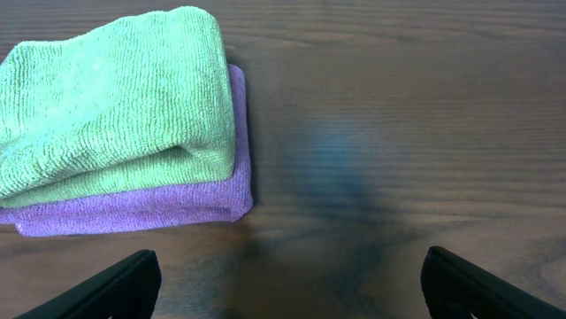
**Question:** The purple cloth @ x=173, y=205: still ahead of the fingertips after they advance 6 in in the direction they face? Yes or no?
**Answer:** no

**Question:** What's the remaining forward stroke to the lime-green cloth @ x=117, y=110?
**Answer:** about 2.4 in

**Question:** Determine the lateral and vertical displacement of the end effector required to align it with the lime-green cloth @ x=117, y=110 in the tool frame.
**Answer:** 3.1 in to the left, then 1.3 in up

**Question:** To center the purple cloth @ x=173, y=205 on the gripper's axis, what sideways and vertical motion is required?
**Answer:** 2.5 in to the left, then 1.0 in down

